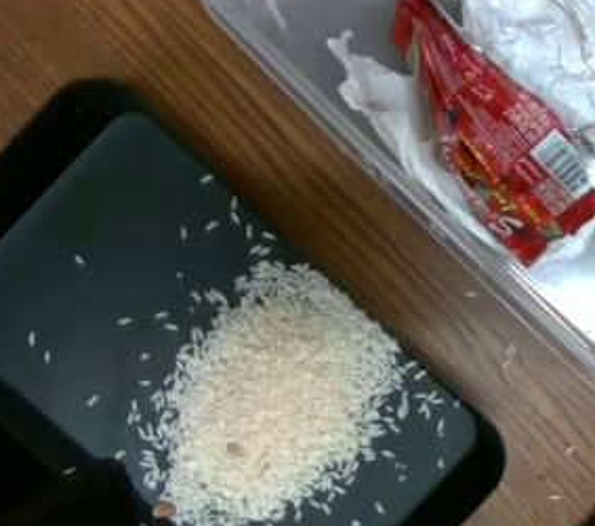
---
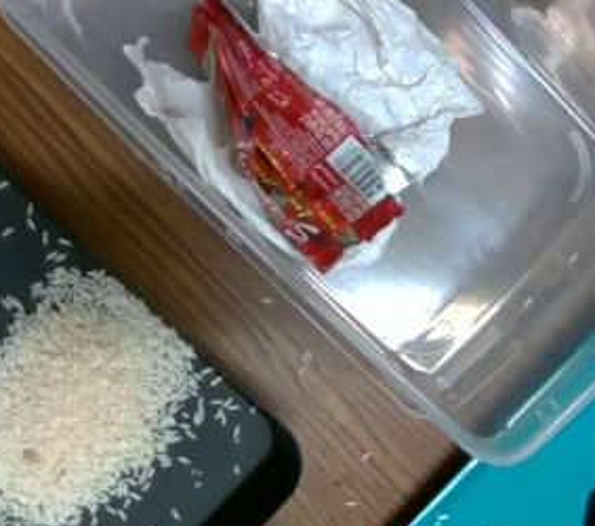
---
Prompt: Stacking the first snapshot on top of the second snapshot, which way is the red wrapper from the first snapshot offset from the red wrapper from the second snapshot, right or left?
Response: right

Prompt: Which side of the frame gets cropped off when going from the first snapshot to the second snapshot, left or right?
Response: left

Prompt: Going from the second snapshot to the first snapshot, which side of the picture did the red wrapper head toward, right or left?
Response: right

